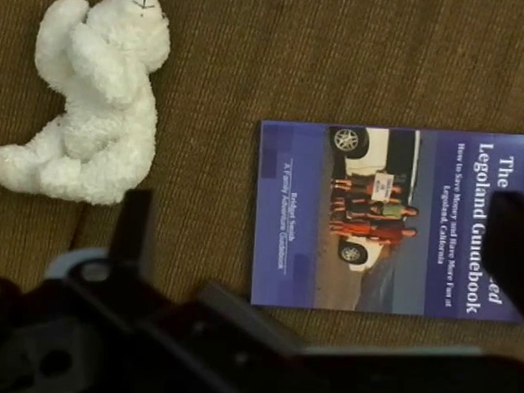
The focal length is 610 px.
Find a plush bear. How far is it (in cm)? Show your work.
Pixel: (83, 161)
Opposite edges: (64, 198), (95, 5)
Apparent size = √((95 − 64)² + (198 − 5)²) = 195 px
True size ≈ 15.2 cm
Depth = focal length × true size ÷ apparent size = 610 × 15.2 ÷ 195 = 47.5 cm
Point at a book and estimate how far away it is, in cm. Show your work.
Pixel: (373, 193)
Opposite edges: (392, 313), (402, 128)
Apparent size = √((402 − 392)² + (313 − 128)²) = 185 px
True size ≈ 15.2 cm
Depth = focal length × true size ÷ apparent size = 610 × 15.2 ÷ 185 = 50.1 cm
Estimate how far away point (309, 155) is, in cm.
50.3
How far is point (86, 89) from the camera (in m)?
0.466
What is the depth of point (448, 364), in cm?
9.4
